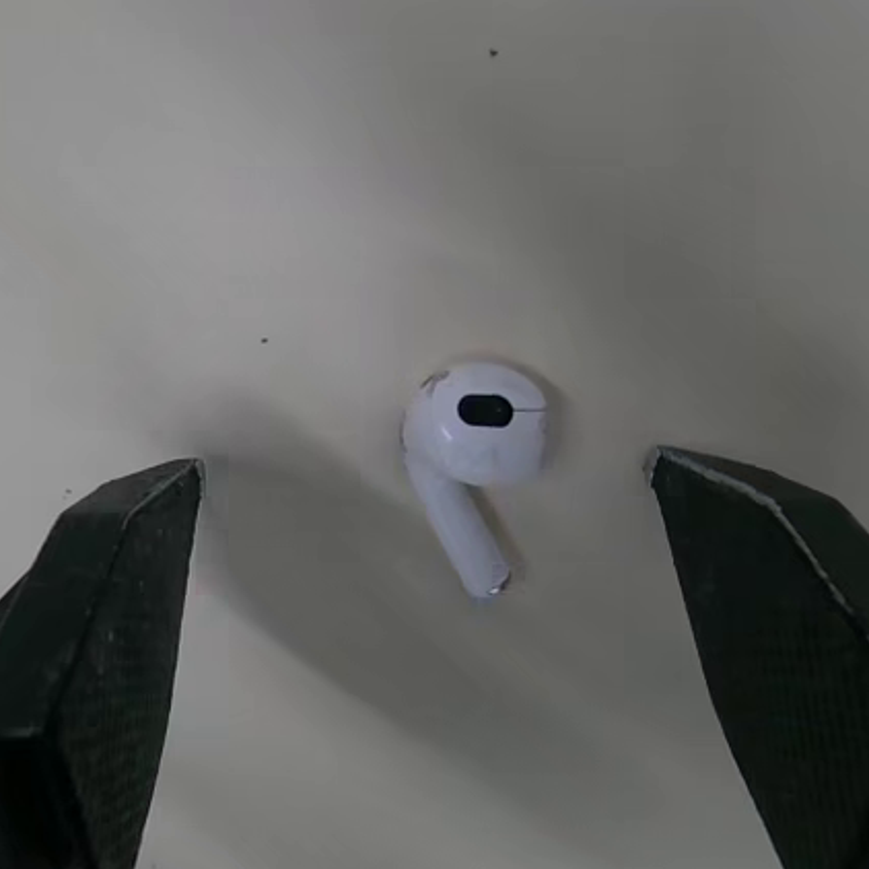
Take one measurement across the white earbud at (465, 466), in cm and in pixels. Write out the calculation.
Actual size ≈ 2.5 cm
Opposite edges: (442, 544), (498, 361)
Apparent size = √((498 - 442)² + (544 - 361)²) = 191 px
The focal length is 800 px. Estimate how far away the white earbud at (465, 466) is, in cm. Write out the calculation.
Depth = focal length × actual size / apparent size = 800 × 2.5 / 191 = 10.5 cm
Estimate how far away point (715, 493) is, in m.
0.085
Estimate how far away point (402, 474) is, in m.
0.104
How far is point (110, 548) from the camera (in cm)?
7.2
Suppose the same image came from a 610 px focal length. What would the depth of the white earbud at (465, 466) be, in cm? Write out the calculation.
Depth = focal length × actual size / apparent size = 610 × 2.5 / 191 = 8.0 cm
